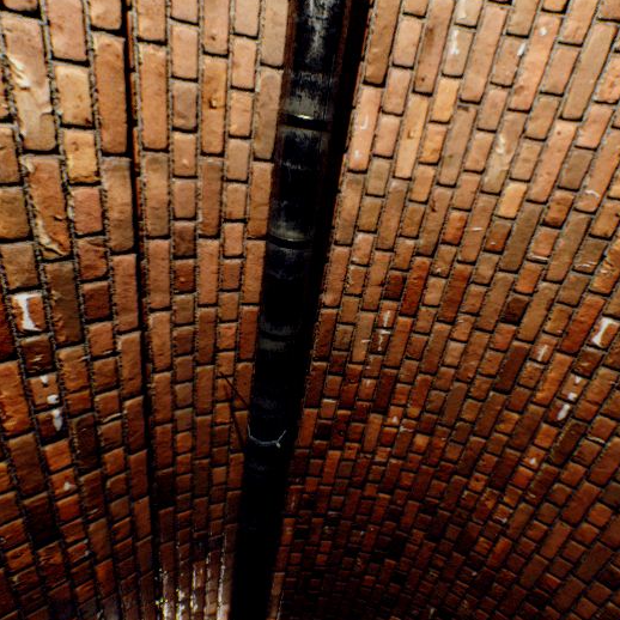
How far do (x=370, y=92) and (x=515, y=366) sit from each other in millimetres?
1418

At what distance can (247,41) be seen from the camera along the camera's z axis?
1.20 metres

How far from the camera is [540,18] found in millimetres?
1218

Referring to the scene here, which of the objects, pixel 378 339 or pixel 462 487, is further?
pixel 462 487

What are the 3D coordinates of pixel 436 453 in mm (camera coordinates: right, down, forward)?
(726, 808, 2224)

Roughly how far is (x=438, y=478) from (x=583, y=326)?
1207 mm

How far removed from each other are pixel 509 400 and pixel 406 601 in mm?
1948

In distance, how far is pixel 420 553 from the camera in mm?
2646

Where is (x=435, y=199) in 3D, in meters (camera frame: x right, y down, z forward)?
(0.52, -0.47, 1.55)

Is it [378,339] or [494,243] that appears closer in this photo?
[494,243]

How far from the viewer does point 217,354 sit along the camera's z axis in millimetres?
1807

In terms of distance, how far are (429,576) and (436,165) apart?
270 centimetres

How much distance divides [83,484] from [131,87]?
5.01ft

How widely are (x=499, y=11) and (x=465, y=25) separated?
0.12m

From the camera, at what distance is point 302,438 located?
2.23m

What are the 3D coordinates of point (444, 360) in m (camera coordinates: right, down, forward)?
(0.68, 0.25, 1.93)

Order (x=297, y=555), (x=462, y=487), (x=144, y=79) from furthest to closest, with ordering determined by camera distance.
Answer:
(x=297, y=555) > (x=462, y=487) > (x=144, y=79)

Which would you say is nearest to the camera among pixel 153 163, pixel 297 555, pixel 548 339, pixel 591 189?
pixel 153 163

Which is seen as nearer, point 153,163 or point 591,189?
point 153,163

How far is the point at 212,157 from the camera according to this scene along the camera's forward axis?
4.43ft

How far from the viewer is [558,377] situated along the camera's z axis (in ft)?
5.90

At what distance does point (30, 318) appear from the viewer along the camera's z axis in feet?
3.99

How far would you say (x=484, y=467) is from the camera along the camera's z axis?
2.17 metres
